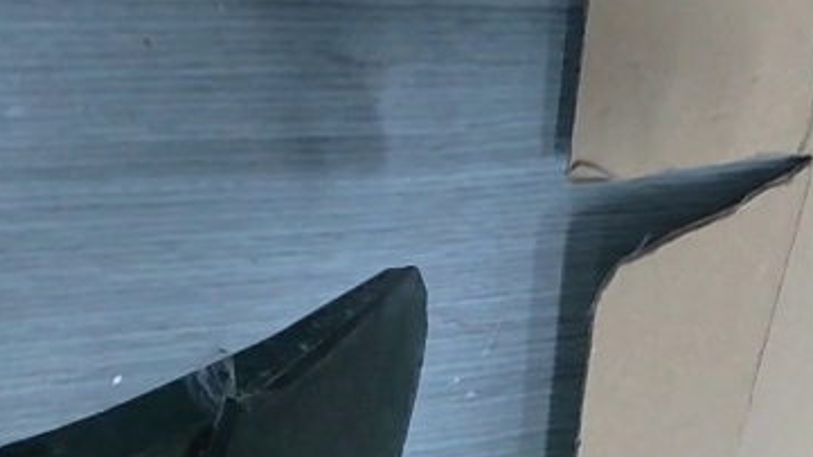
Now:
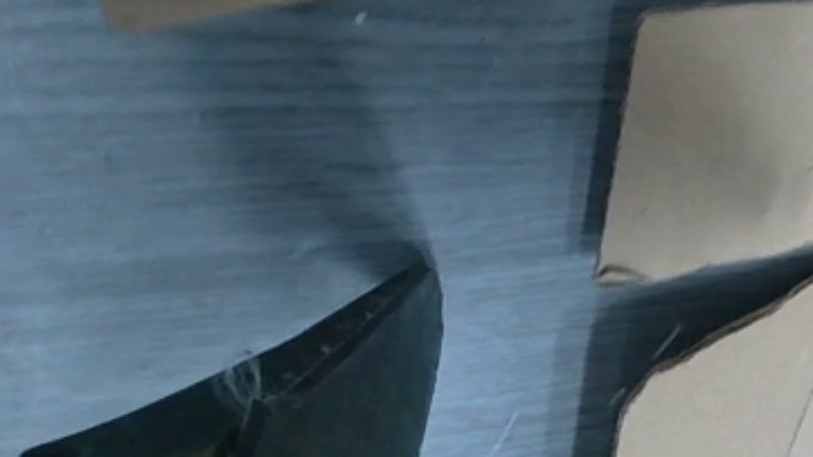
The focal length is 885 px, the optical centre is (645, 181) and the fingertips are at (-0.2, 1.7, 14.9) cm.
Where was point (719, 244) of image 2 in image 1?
[678, 149]
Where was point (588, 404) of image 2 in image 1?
[567, 312]
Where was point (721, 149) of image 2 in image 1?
[674, 57]
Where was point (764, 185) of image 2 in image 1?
[715, 94]
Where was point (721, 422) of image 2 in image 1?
[690, 334]
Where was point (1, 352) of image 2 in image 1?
[48, 226]
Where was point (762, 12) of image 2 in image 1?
out of view
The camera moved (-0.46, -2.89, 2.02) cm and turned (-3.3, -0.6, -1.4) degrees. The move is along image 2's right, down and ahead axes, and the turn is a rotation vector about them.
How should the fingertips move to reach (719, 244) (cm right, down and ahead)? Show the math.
Same point in image 1: (678, 149)
Lens distortion: small
With the camera's turn undone = (678, 149) rotated by (3.3, 0.6, 1.4) degrees = (689, 99)
Parallax in y = 99 - 244 = -145 px
Pixels from centre = 99 - 181 = -82 px
Depth = (focal length * move down - pixels from centre * move ahead) / parallax = (885 * (-2.89) - (-82) * 2.02) / (-145) = (-2557.65 - (-165.64)) / (-145) = -2392.01 / (-145) = 16.5 cm
Right of the camera = (x - centre x) * depth / focal length = (719 - 645) * 16.5 / 885 = 1.4 cm
Down from the camera = (y - centre y) * depth / focal length = (244 - 181) * 16.5 / 885 = 1.2 cm
Offset = (right, down, depth) - fingertips = (1.4, 1.2, 16.5) - (-0.2, 1.7, 14.9) = (1.6, -0.5, 1.6) cm
Between the fingers? maybe
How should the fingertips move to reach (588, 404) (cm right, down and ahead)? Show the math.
Same point in image 1: (567, 312)
Lens distortion: small
With the camera's turn undone = (567, 312) rotated by (3.3, 0.6, 1.4) degrees = (574, 258)
Parallax in y = 258 - 404 = -146 px
Pixels from centre = 258 - 181 = 77 px
Depth = (focal length * move down - pixels from centre * move ahead) / parallax = (885 * (-2.89) - 77 * 2.02) / (-146) = (-2557.65 - 155.54) / (-146) = -2713.19 / (-146) = 18.6 cm
Right of the camera = (x - centre x) * depth / focal length = (588 - 645) * 18.6 / 885 = -1.2 cm
Down from the camera = (y - centre y) * depth / focal length = (404 - 181) * 18.6 / 885 = 4.7 cm
Offset = (right, down, depth) - fingertips = (-1.2, 4.7, 18.6) - (-0.2, 1.7, 14.9) = (-1.0, 3.0, 3.7) cm
Between the fingers? no
